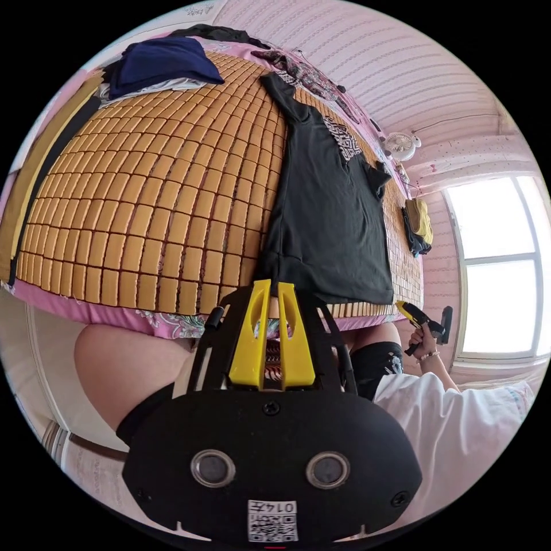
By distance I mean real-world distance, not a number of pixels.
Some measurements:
How far does the point at column 221, row 146 sit from the point at column 247, row 147?

Roughly 1.7 inches.

The point at column 408, row 264 closer than the point at column 361, row 160?

No.

Checking: how far is the point at column 212, row 322 from the point at column 361, row 160?

I'd say 26.2 inches.

How far do you reckon the point at column 329, row 264 is from the point at column 276, row 163?

I get 7.8 inches.

Which sits closer to the camera, the point at column 329, row 264 or the point at column 212, row 322, in this frame?

It's the point at column 212, row 322.

